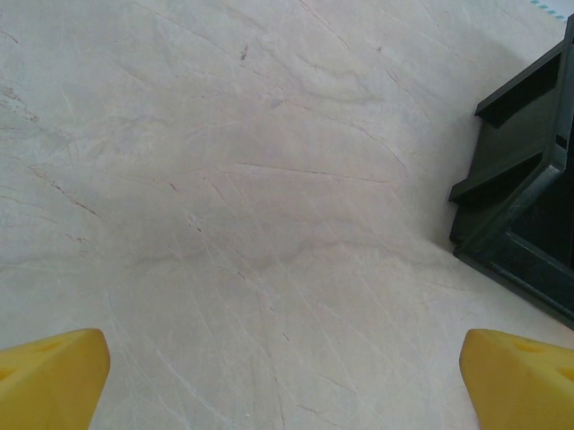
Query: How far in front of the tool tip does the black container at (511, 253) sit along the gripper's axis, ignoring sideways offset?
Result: 9.4 cm
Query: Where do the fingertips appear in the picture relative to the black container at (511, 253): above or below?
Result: below
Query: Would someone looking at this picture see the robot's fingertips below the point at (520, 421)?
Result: no
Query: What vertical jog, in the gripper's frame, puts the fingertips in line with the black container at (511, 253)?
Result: down: 2.9 cm
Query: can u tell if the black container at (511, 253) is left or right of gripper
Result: right
